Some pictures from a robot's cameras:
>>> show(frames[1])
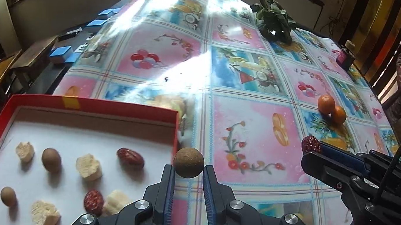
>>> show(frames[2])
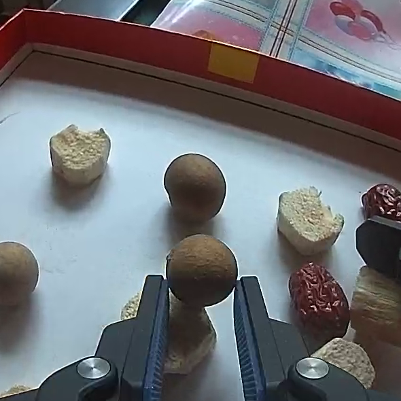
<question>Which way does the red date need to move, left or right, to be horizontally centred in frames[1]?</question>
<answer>Right</answer>
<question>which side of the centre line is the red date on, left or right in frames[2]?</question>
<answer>Right</answer>
